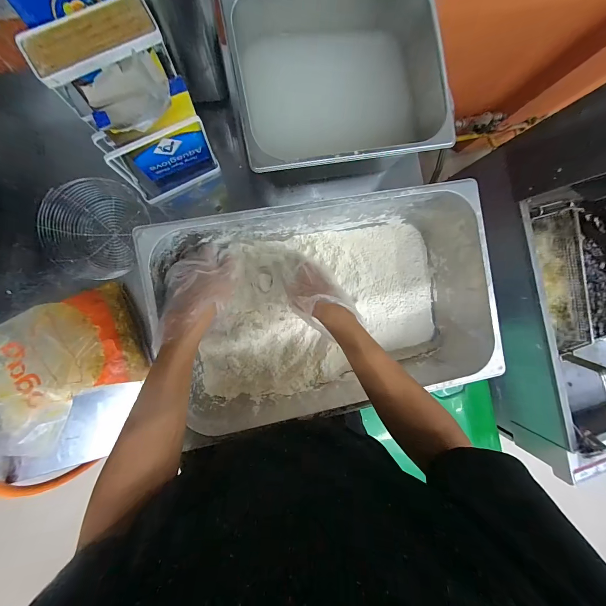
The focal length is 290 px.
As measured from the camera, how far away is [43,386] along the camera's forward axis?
557mm

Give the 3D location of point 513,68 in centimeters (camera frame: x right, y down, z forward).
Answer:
(77.0, -86.1, 105.8)

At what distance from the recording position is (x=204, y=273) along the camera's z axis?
0.41 meters

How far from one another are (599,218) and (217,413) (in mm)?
983

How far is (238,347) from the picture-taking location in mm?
536

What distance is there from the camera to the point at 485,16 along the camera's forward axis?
3.383ft

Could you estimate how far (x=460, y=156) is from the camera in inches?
53.74

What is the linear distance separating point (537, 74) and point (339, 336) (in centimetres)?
129.9

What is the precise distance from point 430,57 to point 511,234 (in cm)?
40.5

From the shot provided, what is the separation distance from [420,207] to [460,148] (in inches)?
45.34

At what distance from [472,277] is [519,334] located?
319mm

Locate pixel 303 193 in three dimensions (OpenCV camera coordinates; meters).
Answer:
(0.001, -0.231, 0.611)

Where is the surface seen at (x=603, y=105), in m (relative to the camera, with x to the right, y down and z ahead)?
(0.442, -0.290, 0.425)

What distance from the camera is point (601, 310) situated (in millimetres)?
721

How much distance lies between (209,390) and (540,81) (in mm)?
1468

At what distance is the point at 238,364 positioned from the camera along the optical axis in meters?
0.54

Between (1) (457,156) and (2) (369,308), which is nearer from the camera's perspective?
(2) (369,308)

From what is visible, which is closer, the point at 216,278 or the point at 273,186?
the point at 216,278

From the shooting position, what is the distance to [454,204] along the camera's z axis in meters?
0.48

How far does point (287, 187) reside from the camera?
23.36 inches

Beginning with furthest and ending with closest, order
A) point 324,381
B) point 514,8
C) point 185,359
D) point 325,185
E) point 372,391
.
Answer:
point 514,8 > point 325,185 > point 324,381 > point 372,391 > point 185,359

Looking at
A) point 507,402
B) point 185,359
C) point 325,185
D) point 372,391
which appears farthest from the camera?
point 507,402

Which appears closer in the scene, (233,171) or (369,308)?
(369,308)
